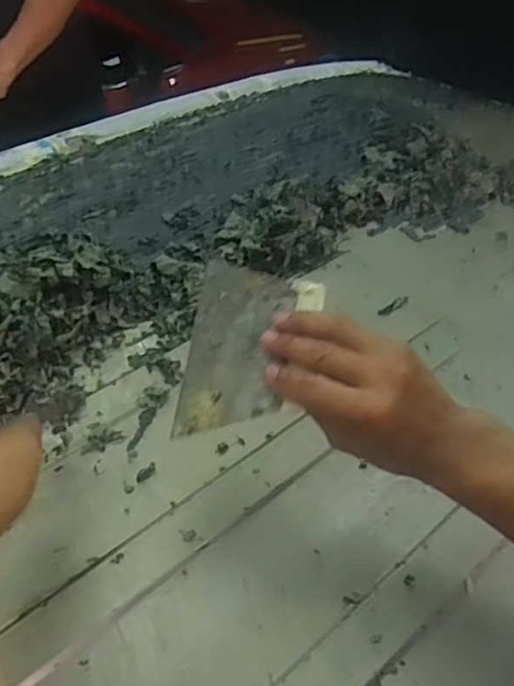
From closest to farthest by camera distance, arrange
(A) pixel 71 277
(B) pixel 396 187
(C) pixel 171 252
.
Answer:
(A) pixel 71 277 → (C) pixel 171 252 → (B) pixel 396 187

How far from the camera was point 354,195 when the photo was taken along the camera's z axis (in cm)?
84.2

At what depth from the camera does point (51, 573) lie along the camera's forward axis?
484 millimetres

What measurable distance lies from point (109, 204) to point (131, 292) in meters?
0.204

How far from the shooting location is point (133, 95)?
8.849 feet

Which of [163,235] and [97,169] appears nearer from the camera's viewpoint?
[163,235]

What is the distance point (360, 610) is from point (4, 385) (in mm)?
383

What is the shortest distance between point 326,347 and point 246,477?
189 millimetres

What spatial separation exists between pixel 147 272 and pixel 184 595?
0.368 meters

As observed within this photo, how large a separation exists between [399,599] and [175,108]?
911 mm

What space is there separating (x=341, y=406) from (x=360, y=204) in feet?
1.712

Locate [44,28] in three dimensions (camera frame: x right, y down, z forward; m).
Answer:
(-0.384, -0.567, 1.104)

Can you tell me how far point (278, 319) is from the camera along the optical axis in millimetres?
433

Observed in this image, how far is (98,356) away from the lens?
2.113ft

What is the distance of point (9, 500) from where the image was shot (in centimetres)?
36.6

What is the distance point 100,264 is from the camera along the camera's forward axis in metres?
0.686

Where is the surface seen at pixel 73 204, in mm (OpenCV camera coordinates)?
(-250, -189, 833)

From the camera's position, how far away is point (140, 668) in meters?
0.441

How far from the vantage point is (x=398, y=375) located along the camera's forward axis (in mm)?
383

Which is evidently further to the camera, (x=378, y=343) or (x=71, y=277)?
(x=71, y=277)

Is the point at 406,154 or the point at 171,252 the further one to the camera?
the point at 406,154

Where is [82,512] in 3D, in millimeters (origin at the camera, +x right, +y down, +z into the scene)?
(-149, 144, 522)

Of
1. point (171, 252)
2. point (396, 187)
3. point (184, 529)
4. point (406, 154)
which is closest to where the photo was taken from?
point (184, 529)
